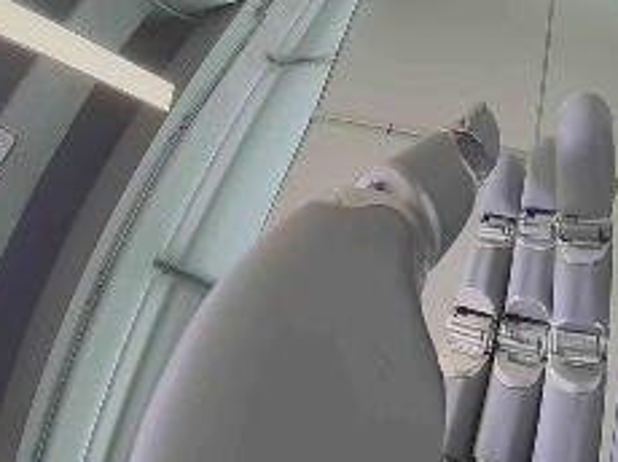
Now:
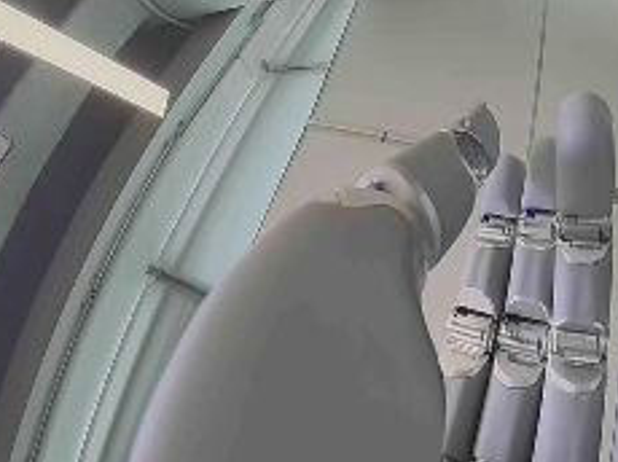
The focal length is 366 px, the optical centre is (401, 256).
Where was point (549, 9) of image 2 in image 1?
[555, 0]
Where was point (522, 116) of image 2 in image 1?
[527, 111]
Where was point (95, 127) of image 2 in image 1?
[100, 122]
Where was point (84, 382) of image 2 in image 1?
[91, 376]
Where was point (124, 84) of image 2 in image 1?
[129, 79]
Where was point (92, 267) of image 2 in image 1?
[99, 261]
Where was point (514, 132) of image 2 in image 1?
[517, 128]
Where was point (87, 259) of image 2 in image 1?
[93, 253]
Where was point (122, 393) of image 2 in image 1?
[129, 386]
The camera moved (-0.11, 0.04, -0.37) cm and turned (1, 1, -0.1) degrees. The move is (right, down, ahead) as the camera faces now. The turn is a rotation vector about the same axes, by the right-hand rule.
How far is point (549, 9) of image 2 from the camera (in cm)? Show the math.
Same point in image 1: (555, 0)
Lens distortion: too large to triangulate
Depth ≈ 146.0 cm
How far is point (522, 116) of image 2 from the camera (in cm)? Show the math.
Same point in image 1: (527, 111)
Lens distortion: too large to triangulate
Depth ≈ 129.3 cm
